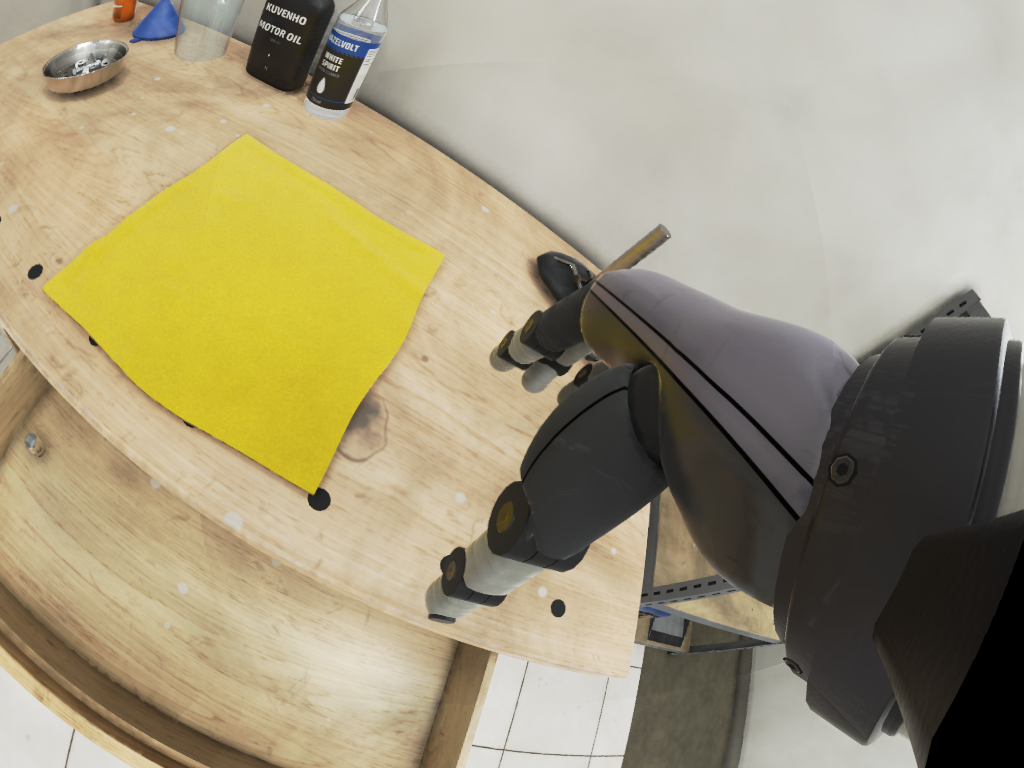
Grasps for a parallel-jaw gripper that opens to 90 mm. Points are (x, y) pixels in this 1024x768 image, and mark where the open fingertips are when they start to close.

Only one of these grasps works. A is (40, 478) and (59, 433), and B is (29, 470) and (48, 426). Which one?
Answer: B

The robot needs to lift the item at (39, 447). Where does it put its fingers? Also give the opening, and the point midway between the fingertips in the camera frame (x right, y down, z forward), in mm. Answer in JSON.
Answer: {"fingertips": [[30, 462], [46, 433]], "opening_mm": 39, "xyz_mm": [-513, 69, 222]}

